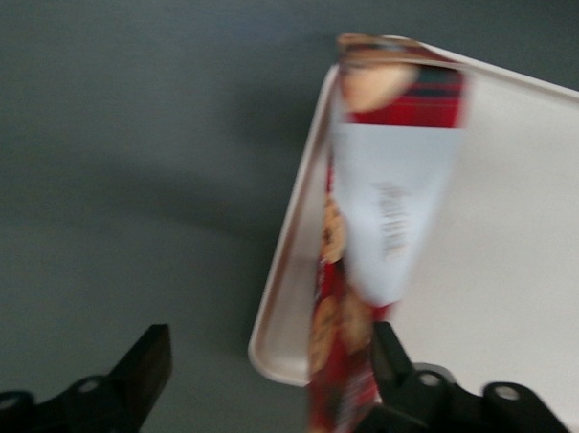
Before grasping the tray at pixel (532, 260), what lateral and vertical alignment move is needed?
I'd say 7.0in to the right and 0.0in up.
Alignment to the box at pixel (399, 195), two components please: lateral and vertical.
Jog 2.0in to the right and 2.4in up.
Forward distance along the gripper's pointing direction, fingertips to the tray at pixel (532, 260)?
Roughly 3.7in ahead of the tips.
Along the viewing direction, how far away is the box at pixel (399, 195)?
It's about 5.4in away.
